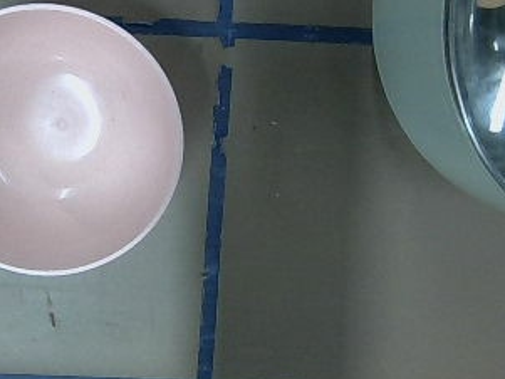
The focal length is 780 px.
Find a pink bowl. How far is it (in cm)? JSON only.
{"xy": [46, 119], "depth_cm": 47.5}
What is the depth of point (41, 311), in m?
0.508
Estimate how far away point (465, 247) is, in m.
0.501
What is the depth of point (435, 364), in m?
0.517
